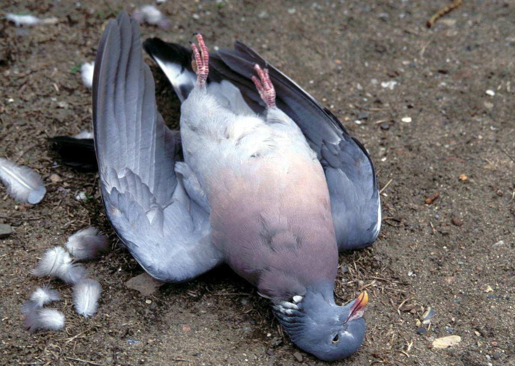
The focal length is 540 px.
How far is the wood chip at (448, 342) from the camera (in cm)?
319.7
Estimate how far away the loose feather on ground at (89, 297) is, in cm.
326.4
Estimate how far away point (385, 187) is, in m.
4.02
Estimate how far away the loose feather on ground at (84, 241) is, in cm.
350.8
